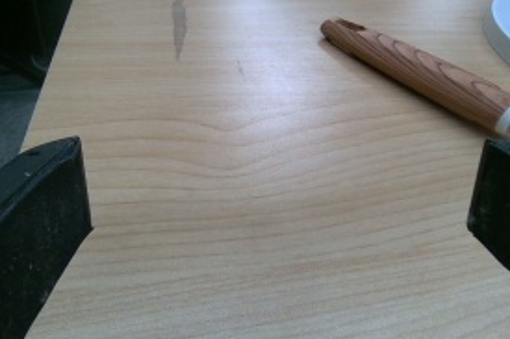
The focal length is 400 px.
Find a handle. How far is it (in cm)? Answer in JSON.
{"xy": [455, 87], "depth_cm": 19.3}
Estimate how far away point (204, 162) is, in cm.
17.2
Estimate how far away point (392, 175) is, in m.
0.17
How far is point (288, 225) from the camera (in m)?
0.15
